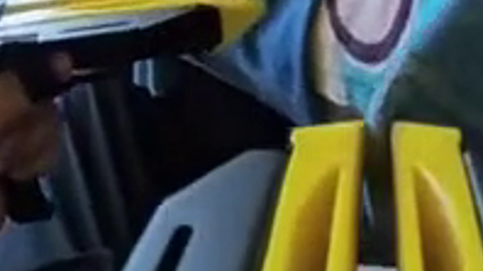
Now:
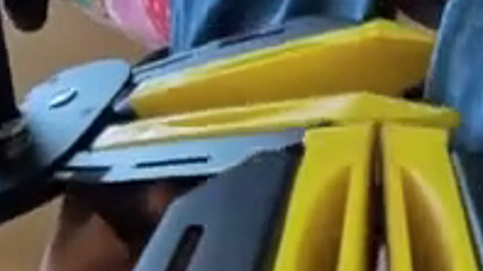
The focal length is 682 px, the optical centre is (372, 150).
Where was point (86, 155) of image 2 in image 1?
moved
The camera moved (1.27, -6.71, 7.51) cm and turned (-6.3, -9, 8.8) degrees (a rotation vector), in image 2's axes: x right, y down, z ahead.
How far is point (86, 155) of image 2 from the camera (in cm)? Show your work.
In image 1: it moved, so can't triangulate
Depth by eye: about 19.6 cm
